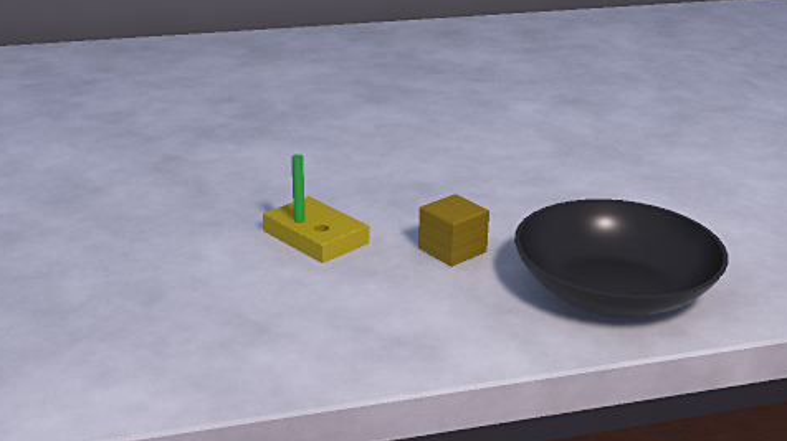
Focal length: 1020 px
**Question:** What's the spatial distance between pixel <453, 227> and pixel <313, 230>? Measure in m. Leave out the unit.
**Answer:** 0.095

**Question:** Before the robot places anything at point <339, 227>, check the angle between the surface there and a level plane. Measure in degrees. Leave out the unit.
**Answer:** 1

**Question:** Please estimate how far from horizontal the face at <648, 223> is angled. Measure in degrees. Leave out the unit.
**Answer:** 56

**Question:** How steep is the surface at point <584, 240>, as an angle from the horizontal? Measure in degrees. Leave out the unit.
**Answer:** 38

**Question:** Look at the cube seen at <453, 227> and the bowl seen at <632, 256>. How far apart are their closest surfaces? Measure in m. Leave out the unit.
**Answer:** 0.024

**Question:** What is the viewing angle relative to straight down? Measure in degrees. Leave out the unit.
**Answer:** 63

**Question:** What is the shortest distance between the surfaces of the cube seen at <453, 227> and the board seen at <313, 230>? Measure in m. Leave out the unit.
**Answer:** 0.034

